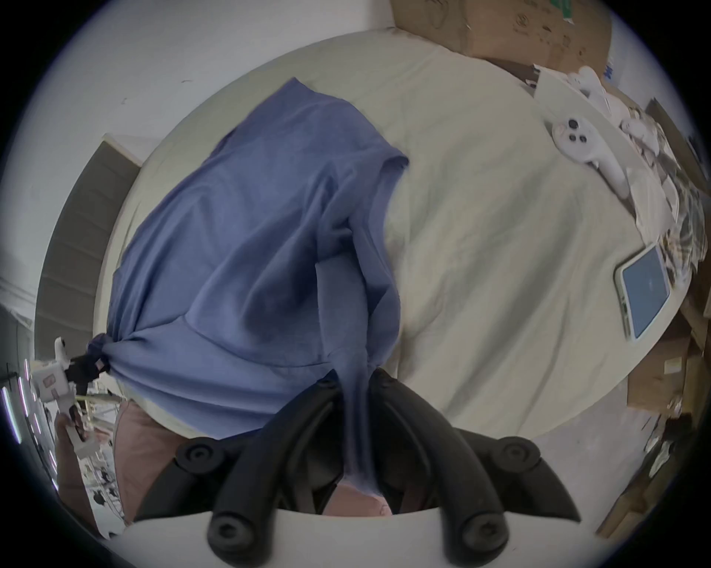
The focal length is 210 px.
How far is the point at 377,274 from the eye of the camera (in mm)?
134

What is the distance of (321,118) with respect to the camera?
0.199 metres

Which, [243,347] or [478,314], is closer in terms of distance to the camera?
[478,314]

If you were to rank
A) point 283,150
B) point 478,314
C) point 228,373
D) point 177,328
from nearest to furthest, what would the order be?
point 478,314
point 228,373
point 177,328
point 283,150

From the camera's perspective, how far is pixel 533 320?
0.110m

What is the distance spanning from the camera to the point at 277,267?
0.491 ft

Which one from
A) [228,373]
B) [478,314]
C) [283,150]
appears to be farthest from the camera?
[283,150]

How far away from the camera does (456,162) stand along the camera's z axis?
0.502 ft

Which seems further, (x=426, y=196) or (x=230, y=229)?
(x=230, y=229)

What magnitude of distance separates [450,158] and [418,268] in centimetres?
11.2

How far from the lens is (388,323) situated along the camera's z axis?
127 millimetres

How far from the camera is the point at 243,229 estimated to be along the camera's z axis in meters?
0.181

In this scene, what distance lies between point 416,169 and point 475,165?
55mm

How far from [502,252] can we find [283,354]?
0.176 meters

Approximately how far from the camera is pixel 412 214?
0.149 metres

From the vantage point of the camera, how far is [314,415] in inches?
2.57

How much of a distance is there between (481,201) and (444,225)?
0.042 metres

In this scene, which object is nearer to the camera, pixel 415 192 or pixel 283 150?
pixel 415 192

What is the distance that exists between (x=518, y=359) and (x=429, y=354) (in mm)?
64

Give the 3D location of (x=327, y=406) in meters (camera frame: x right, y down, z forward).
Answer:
(-0.011, 0.047, 0.072)

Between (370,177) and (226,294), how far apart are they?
0.514 feet

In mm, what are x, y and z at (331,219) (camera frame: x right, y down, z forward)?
(-18, -47, 147)

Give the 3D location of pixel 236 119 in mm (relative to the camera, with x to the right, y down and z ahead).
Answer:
(-235, -325, 286)
